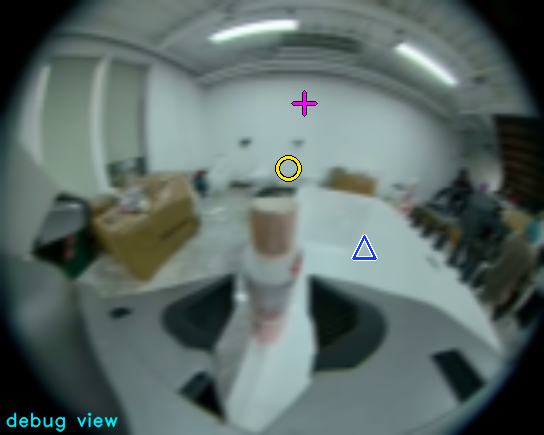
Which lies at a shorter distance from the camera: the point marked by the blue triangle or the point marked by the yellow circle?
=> the point marked by the blue triangle
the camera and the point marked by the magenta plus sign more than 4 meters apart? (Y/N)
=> N
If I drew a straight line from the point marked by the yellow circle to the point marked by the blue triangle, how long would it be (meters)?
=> about 2.14 meters
